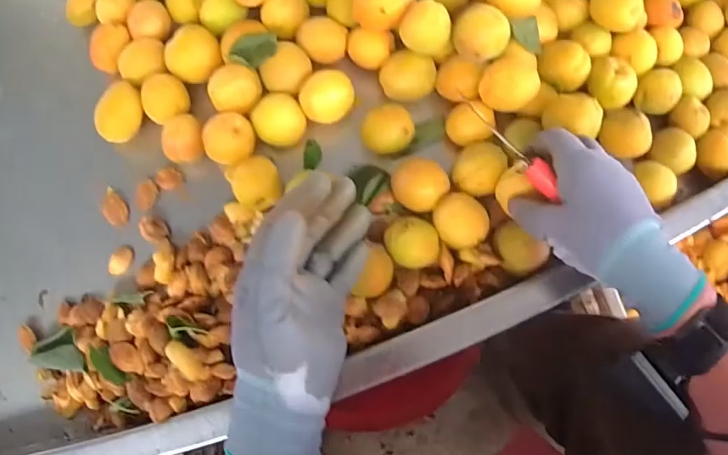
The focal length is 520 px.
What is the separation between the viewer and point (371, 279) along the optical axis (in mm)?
389

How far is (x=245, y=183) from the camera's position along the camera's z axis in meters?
0.41

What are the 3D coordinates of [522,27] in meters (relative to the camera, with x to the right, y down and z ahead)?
(0.134, -0.174, 0.415)

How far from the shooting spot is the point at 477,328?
36.4 centimetres

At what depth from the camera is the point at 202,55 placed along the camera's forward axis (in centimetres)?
42.2

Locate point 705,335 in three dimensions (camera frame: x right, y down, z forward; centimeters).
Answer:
(20.5, 7.6, 27.0)

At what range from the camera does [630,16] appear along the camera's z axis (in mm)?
397

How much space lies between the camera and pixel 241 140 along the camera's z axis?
0.40m

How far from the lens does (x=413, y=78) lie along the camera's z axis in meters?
0.41

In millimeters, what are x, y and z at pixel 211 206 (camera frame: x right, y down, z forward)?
(-132, -15, 436)

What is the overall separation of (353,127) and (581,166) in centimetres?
22.7

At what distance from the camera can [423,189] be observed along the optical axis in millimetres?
402

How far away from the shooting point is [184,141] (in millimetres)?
409

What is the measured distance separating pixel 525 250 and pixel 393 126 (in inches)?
5.61

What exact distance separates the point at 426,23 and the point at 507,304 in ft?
0.73

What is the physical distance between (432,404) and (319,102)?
0.36 m

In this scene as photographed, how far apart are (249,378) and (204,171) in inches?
8.55
